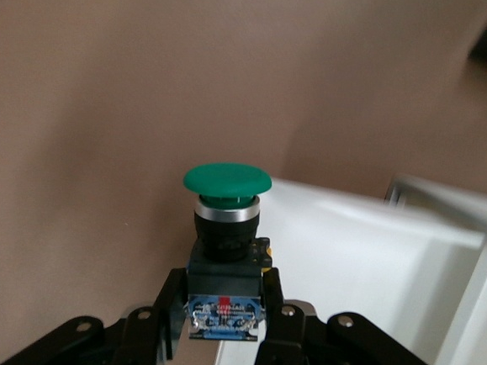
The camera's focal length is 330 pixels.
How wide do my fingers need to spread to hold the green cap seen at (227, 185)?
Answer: 0.038 m.
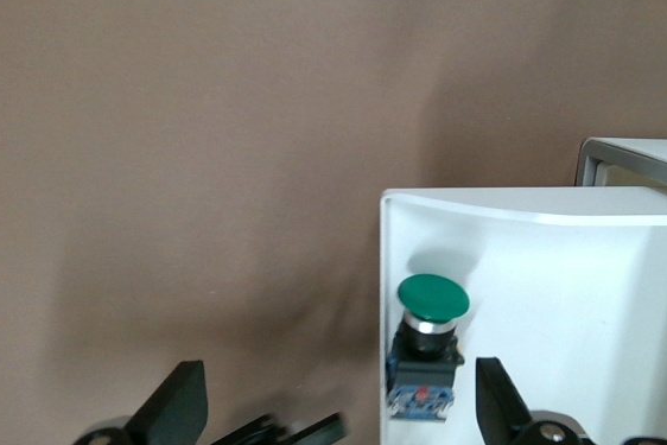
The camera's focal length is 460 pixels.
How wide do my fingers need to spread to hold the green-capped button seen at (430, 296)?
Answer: 0.037 m.
